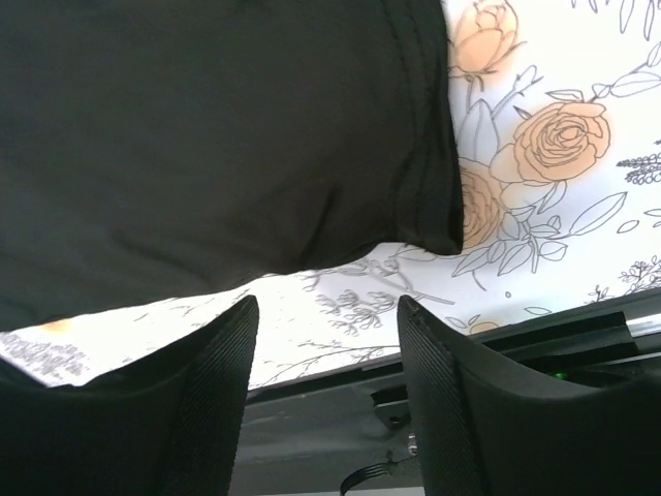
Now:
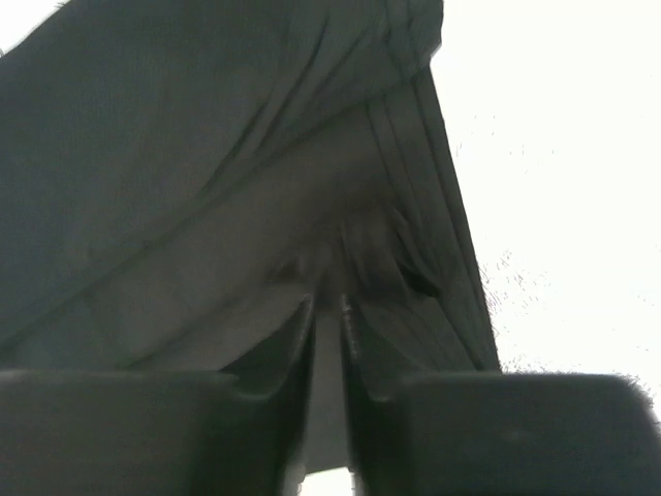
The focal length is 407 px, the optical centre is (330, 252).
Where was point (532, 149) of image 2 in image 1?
out of view
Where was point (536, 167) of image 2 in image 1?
out of view
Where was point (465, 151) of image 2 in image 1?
out of view
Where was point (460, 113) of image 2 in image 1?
out of view
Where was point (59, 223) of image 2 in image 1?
out of view
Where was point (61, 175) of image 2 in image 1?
out of view
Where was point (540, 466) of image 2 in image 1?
on the gripper
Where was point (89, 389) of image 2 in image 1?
on the gripper
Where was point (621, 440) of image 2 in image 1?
on the gripper
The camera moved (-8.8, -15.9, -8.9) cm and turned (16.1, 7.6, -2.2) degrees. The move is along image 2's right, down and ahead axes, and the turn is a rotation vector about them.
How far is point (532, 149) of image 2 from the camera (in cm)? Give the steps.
In image 1: out of view, so can't triangulate
Depth by eye ≈ 15.0 cm
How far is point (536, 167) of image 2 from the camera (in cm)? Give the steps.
In image 1: out of view, so can't triangulate
Depth by eye ≈ 15.2 cm
